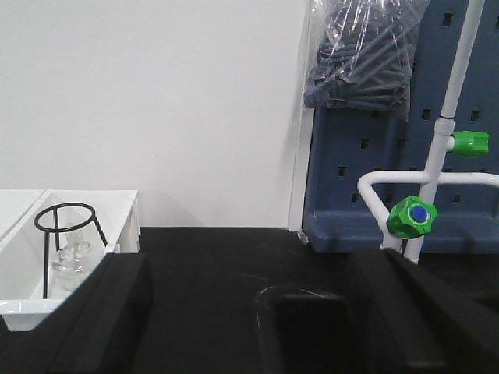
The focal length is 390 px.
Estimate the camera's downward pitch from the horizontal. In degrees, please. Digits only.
27
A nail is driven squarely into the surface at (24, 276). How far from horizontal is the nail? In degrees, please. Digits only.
6
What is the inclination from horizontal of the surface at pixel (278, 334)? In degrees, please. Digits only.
0
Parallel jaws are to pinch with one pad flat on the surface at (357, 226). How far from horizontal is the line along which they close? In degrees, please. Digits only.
87
